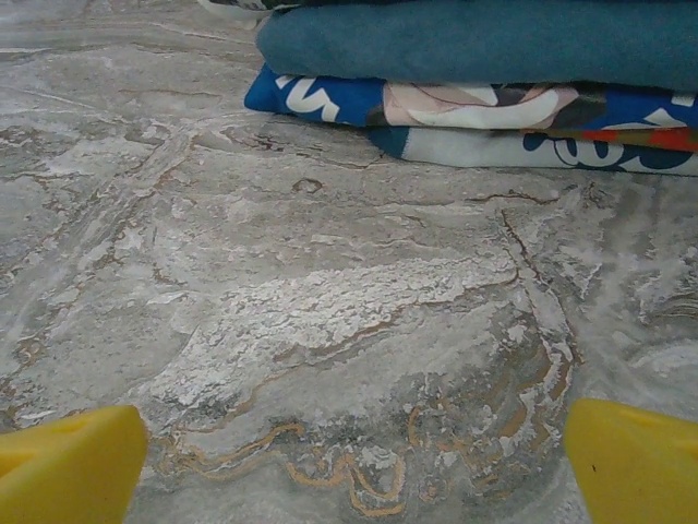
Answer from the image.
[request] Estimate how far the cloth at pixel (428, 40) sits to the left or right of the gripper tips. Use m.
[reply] It's 0.030 m to the right.
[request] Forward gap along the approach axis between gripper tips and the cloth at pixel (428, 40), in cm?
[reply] 11.9 cm in the pointing direction.
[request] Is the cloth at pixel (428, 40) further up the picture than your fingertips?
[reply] Yes.
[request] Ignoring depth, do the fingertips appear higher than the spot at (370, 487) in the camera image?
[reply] Yes.
